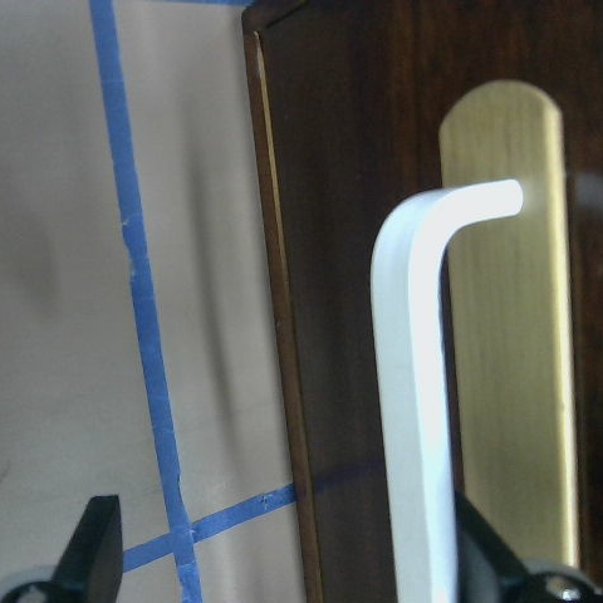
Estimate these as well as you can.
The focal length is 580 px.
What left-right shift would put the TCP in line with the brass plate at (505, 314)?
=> Right 59 millimetres
